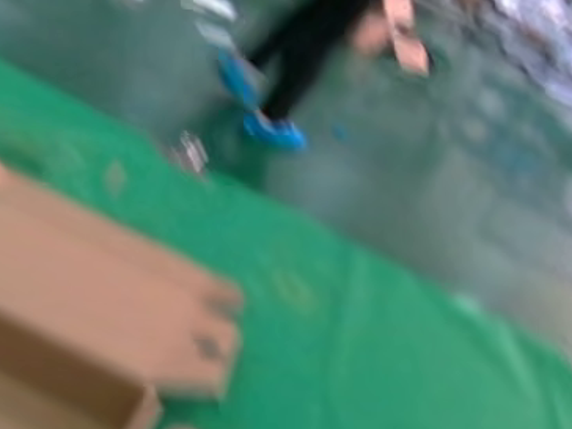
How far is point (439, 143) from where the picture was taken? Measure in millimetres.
3903 mm.
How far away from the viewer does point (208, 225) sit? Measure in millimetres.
The depth is 702 mm.
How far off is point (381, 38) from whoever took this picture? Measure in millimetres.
It's roughly 4495 mm from the lens.
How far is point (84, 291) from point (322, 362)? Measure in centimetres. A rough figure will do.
That's roughly 24 cm.
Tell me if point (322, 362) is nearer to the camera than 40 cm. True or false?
False.
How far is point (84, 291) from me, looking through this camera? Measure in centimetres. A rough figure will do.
I'd say 51 cm.
